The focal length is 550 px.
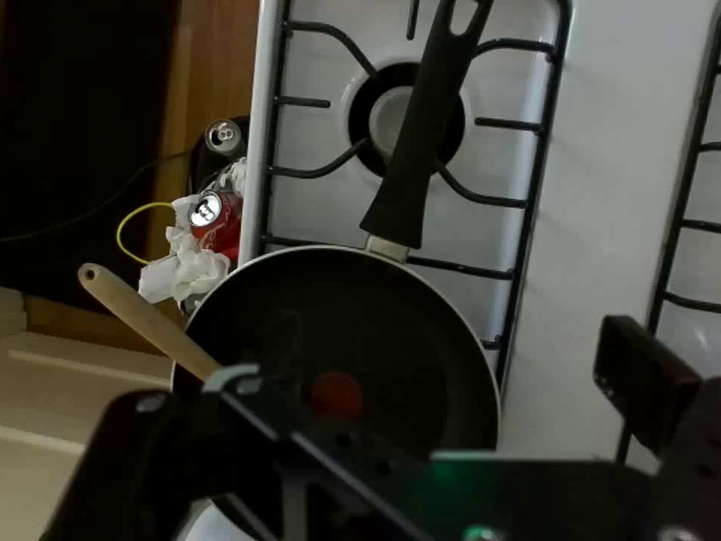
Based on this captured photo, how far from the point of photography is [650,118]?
0.432 meters

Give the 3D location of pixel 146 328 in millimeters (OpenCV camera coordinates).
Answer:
(-166, 45, 422)

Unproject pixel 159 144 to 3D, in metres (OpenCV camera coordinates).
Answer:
(-0.539, -0.338, 1.463)

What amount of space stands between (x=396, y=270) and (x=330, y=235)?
4.50 inches

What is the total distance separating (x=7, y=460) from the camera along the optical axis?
95.8 cm

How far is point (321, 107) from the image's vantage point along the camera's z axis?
48.7cm

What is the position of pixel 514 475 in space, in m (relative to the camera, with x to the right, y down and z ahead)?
(0.026, 0.034, 0.093)

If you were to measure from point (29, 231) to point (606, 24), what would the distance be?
1609mm

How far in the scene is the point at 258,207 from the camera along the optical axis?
0.494 meters

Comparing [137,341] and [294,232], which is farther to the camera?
[137,341]

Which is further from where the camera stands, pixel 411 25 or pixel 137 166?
pixel 137 166

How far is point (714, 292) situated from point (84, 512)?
1.622ft

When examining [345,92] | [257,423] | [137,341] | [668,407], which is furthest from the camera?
[137,341]

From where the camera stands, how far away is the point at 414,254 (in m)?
0.494

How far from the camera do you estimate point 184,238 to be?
761 millimetres

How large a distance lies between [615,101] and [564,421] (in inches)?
10.39

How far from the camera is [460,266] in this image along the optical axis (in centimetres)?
47.9

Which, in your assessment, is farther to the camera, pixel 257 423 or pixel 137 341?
pixel 137 341

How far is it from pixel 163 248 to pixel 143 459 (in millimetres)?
1505

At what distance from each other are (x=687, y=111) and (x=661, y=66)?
0.040m

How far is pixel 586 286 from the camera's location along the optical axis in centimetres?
45.6

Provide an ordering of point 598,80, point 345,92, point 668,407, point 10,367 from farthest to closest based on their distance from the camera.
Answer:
point 10,367 > point 345,92 > point 598,80 > point 668,407

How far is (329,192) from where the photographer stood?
50.0 centimetres
